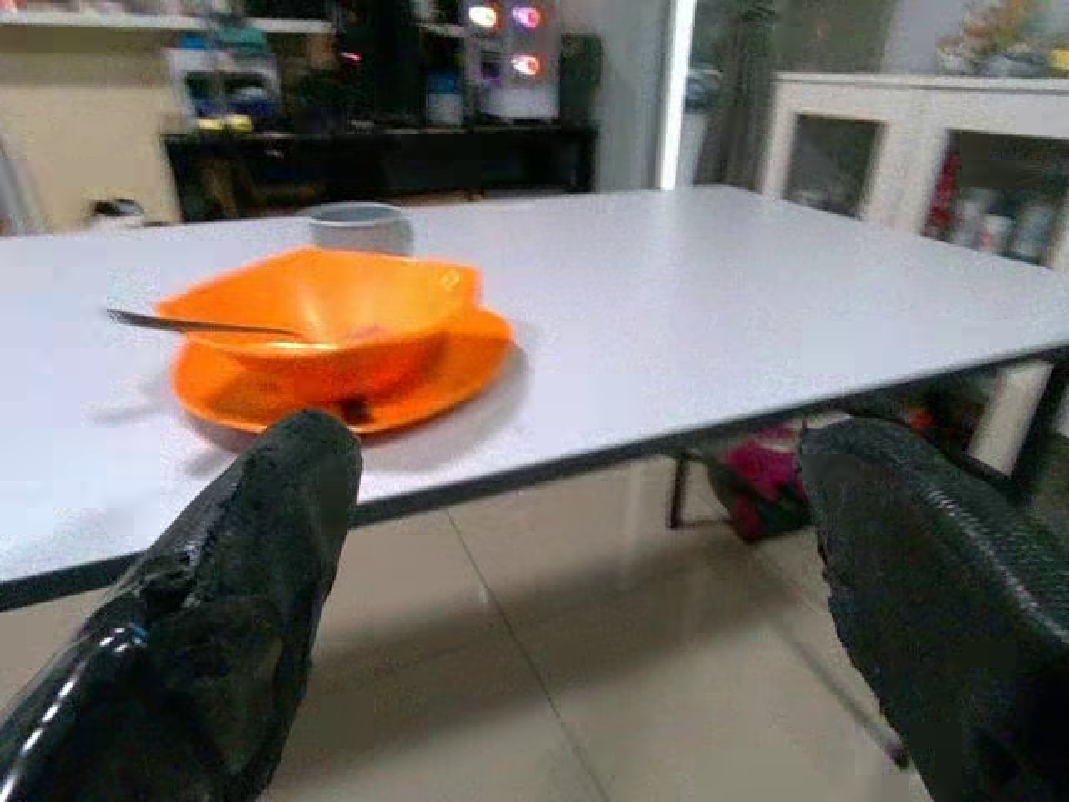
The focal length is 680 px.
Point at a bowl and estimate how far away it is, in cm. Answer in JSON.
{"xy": [373, 313], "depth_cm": 45.7}
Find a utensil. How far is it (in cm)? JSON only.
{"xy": [164, 321], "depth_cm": 35.2}
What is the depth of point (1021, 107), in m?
0.97
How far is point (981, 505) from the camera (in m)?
0.07
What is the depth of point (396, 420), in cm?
36.1
